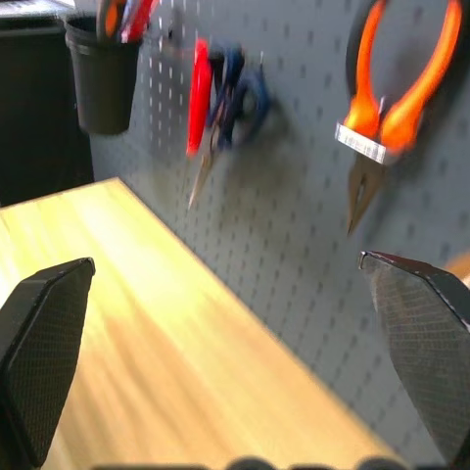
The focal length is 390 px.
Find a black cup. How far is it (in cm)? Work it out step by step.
Position in the image: (105, 66)
Edges: (73, 75), (135, 75)
Apparent size = 135 - 73 = 62 px
Real size ≈ 6.5 cm
Depth = focal length * real size / apparent size = 390 * 6.5 / 62 = 40.9 cm
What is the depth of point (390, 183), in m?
0.251
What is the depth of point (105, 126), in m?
0.441
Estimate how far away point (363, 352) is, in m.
0.322
